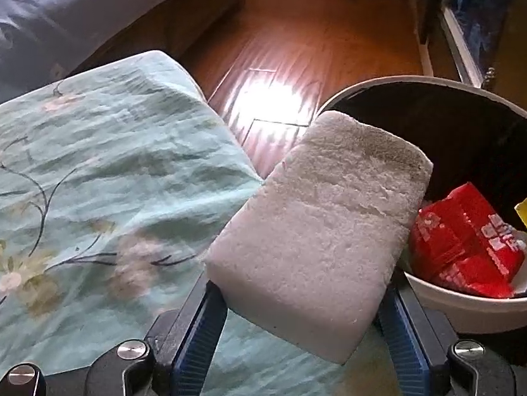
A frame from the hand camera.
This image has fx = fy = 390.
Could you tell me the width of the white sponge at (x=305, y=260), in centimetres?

Looks like 4.6cm.

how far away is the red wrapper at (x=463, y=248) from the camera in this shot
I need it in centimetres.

I'd say 18.7cm.

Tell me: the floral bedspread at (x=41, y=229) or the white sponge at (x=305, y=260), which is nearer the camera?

The white sponge, by the look of it.

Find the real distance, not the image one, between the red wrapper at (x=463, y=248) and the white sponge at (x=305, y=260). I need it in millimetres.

I get 119mm.

